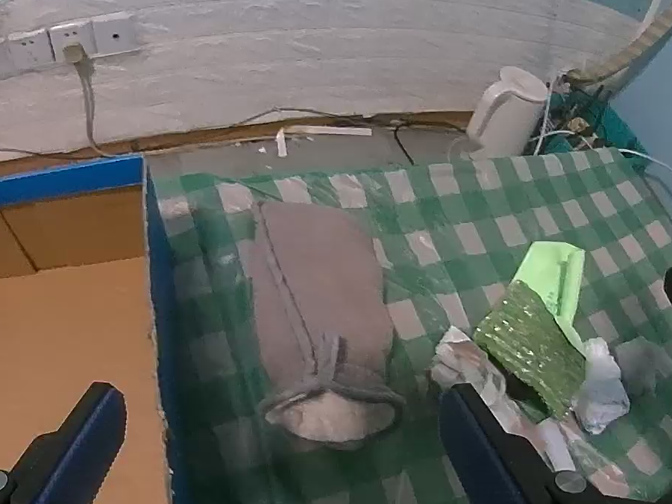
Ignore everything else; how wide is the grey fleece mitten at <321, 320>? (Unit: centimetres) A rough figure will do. approx. 9 cm
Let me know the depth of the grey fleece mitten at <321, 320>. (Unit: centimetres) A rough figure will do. approx. 30 cm
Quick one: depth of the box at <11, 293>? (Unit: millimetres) approx. 355 mm
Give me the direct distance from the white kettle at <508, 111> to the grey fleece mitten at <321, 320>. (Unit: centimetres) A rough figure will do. approx. 79 cm
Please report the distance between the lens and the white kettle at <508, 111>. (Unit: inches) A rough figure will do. approx. 33 in
